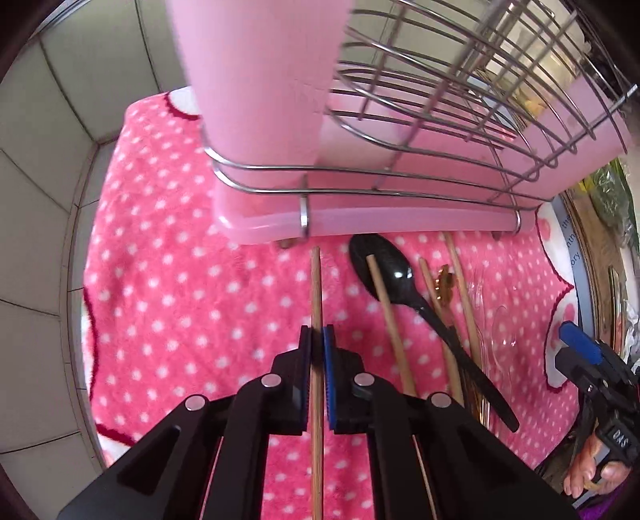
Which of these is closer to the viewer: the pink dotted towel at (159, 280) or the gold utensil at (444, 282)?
The pink dotted towel.
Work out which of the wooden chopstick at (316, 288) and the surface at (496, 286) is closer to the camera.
The wooden chopstick at (316, 288).
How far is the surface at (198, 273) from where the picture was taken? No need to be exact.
13 cm.
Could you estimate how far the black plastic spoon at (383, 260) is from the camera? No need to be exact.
14 cm.
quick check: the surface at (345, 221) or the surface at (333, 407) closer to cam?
The surface at (333, 407).
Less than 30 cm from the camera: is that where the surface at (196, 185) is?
Yes.
